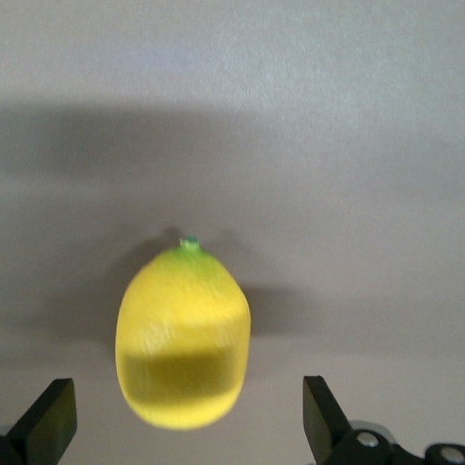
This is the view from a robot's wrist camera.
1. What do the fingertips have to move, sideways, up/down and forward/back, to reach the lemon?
left by 0.2 cm; up by 2.5 cm; back by 0.9 cm
